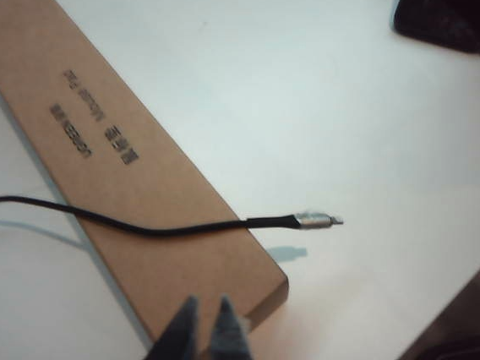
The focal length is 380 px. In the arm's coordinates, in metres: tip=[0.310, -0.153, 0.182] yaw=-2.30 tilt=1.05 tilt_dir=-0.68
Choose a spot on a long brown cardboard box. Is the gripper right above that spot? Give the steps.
Long brown cardboard box: at (113, 161)
Spot straight below the gripper: (251, 359)
Gap right in the picture: about -0.073 m
Gap up in the picture: about 0.092 m
Picture right, in the arm's axes = (cos(yaw), sin(yaw)) = (cos(-2.30), sin(-2.30)) = (-0.666, -0.746)
Picture up, in the arm's axes = (-sin(yaw), cos(yaw)) = (0.746, -0.666)
Move = gap right * picture right + gap up * picture up = -0.073 * (-0.666, -0.746) + 0.092 * (0.746, -0.666) = (0.117, -0.007) m
New position = tip + move = (0.310, -0.153) + (0.117, -0.007) = (0.427, -0.160) m
Distance to move = sqrt(0.117^2 + (-0.007)^2) = 0.117 m
Lined up (within 0.02 m)? 0.117 >= 0.02, so no
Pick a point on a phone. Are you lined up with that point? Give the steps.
Phone: at (453, 0)
Spot straight below the gripper: (251, 359)
Gap right in the picture: about 0.171 m
Gap up in the picture: about 0.271 m
Picture right, in the arm's axes = (cos(yaw), sin(yaw)) = (cos(-2.30), sin(-2.30)) = (-0.666, -0.746)
Picture up, in the arm's axes = (-sin(yaw), cos(yaw)) = (0.746, -0.666)
Move = gap right * picture right + gap up * picture up = 0.171 * (-0.666, -0.746) + 0.271 * (0.746, -0.666) = (0.088, -0.308) m
New position = tip + move = (0.310, -0.153) + (0.088, -0.308) = (0.398, -0.461) m
Distance to move = sqrt(0.088^2 + (-0.308)^2) = 0.320 m
Lined up (within 0.02 m)? 0.320 >= 0.02, so no
